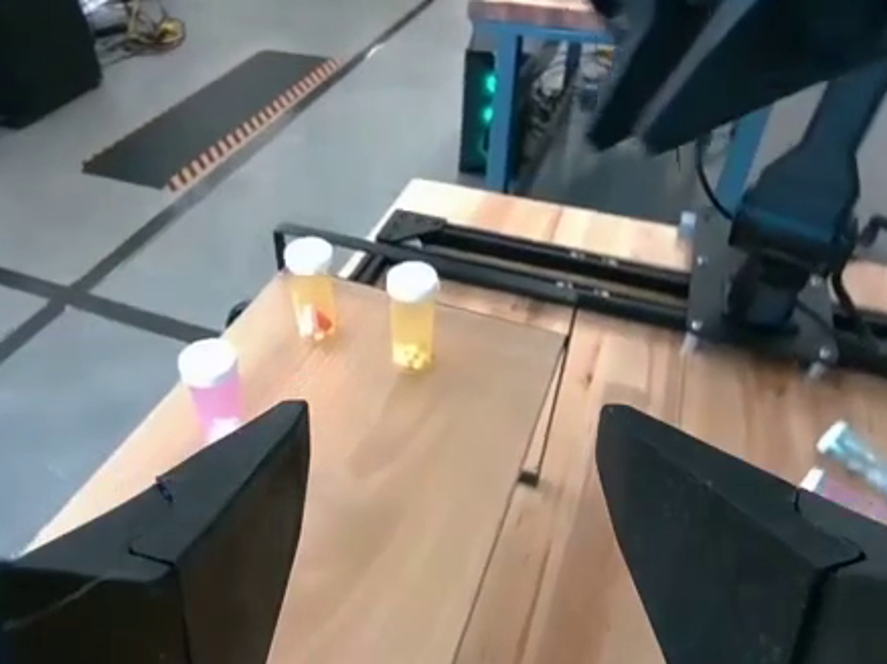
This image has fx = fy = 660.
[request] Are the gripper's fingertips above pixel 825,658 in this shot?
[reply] yes
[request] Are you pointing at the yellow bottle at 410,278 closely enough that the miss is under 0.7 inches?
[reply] no
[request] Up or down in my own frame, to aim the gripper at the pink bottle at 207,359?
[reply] down
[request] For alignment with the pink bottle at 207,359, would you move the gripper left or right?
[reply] left
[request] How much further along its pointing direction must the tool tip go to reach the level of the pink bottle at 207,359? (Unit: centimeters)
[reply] ~18.1 centimeters
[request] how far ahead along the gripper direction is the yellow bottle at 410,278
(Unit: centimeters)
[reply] ~24.4 centimeters
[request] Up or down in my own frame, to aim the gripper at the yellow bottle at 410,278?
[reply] down
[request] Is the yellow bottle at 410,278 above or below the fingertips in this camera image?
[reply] above
